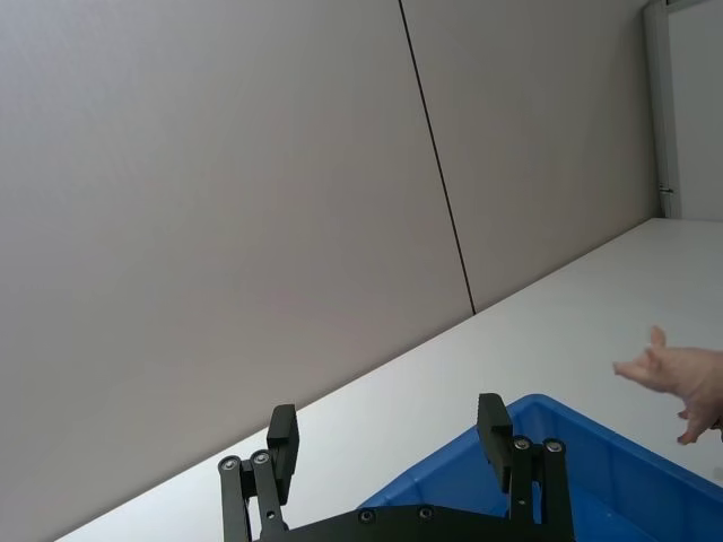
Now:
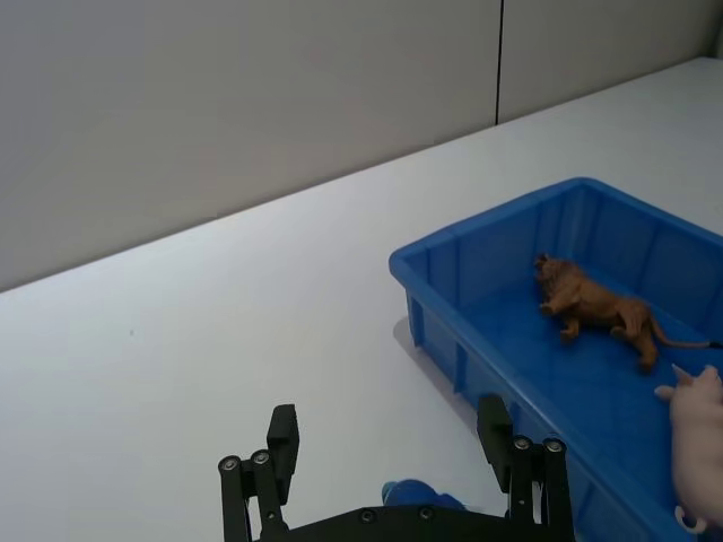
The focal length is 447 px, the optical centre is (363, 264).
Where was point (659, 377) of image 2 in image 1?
out of view
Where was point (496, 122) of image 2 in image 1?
[473, 311]
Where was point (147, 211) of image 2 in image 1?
[146, 460]
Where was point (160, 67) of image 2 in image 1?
[155, 333]
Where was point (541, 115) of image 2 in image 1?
[515, 298]
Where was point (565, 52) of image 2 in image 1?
[522, 240]
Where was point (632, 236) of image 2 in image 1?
[591, 455]
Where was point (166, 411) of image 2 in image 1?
out of view
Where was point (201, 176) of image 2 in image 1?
[196, 418]
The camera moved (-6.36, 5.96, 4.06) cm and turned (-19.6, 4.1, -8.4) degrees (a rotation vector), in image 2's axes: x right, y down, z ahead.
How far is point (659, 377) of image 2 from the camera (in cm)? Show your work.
Same point in image 1: out of view, so can't triangulate
Depth by eye ~ 26.7 cm
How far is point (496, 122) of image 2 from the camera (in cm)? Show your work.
Same point in image 1: (473, 311)
Lens distortion: small
With the camera's turn undone = (473, 311) rotated by (19.6, -4.1, 8.4) degrees = (444, 170)
Parallax in x = 444 - 496 = -52 px
Pixels from centre = 444 - 363 = 81 px
Depth = (focal length * move right - pixels from centre * move ahead) / parallax = (447 * (-6.36) - 81 * 4.06) / (-52) = (-2842.92 - 328.86) / (-52) = -3171.78 / (-52) = 61.0 cm
